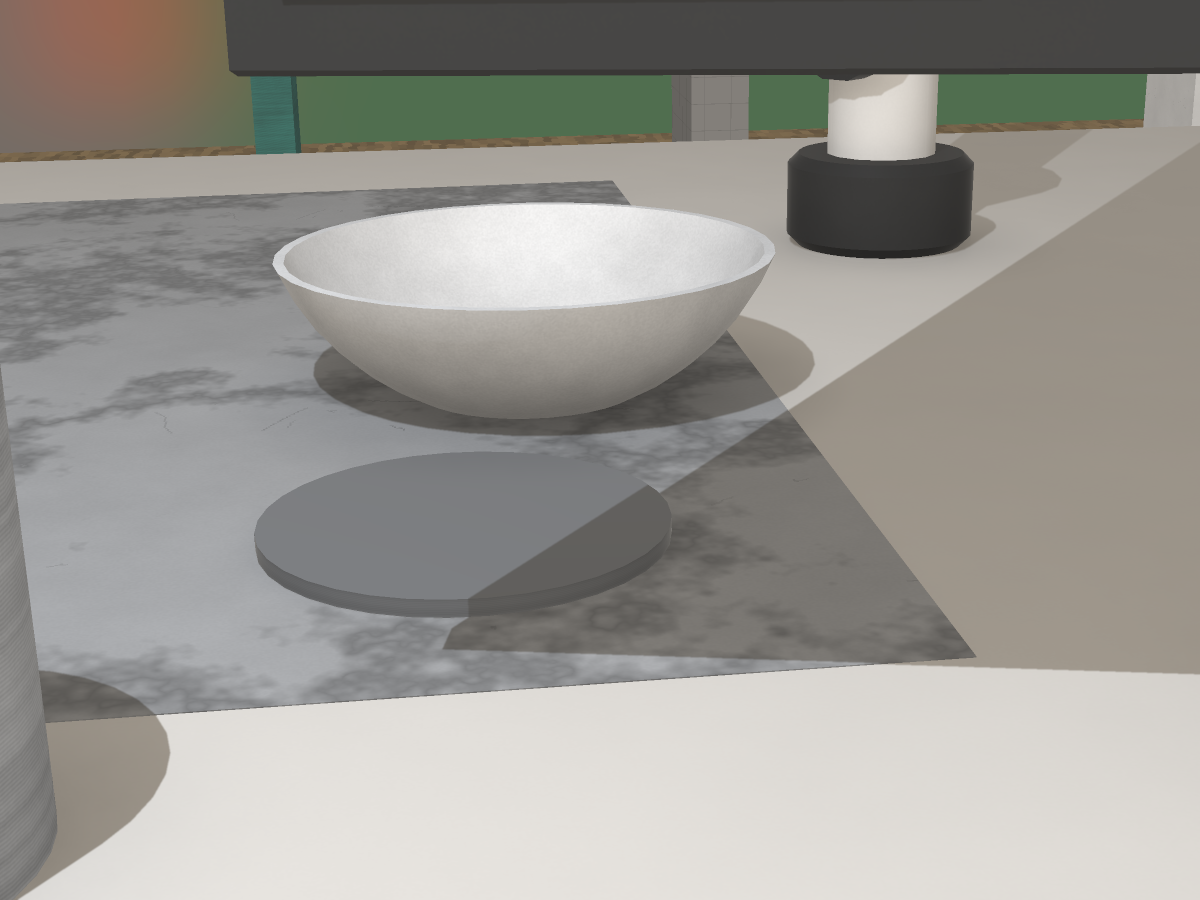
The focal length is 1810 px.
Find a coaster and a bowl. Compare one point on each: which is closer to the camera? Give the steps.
Coaster: at (463, 534), depth ≈ 40.2 cm
Bowl: at (520, 273), depth ≈ 57.3 cm
Depths: 40.2 < 57.3
Answer: coaster
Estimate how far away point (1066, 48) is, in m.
0.264
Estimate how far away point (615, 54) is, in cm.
27.1
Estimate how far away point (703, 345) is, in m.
0.490
